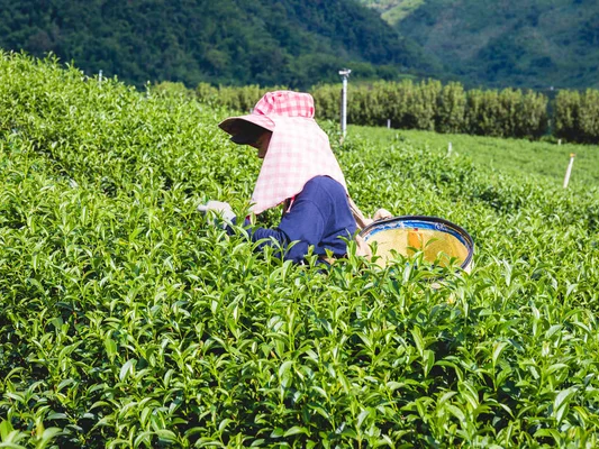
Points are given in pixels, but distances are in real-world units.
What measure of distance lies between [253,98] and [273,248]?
53.7 m

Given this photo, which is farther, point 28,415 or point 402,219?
point 402,219

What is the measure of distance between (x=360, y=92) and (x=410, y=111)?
16.9ft

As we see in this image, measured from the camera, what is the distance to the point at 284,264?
2569mm

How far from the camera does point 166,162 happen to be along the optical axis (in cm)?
504

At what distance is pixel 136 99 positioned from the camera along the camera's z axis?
743cm

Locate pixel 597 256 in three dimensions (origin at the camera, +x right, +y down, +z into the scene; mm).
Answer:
(2248, 241, 4438)

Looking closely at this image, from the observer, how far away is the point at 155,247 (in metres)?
2.83

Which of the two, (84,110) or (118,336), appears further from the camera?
(84,110)

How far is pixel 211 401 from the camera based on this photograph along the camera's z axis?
2.20 metres

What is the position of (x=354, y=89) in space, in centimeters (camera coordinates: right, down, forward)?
(484, -1192, 5187)

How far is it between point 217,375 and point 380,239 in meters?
1.53

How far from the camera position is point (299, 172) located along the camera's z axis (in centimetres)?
326

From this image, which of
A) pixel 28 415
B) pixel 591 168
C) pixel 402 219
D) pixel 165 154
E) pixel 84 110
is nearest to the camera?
pixel 28 415

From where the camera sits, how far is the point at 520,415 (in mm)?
2009

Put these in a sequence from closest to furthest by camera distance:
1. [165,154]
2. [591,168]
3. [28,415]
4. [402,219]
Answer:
[28,415]
[402,219]
[165,154]
[591,168]

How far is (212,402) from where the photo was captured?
218 centimetres

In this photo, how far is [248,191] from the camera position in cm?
465

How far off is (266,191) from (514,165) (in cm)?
2464

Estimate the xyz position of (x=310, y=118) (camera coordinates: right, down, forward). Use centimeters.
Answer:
(7, -68, 375)

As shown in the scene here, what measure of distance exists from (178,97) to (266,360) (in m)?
7.00

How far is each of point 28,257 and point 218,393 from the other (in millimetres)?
1403
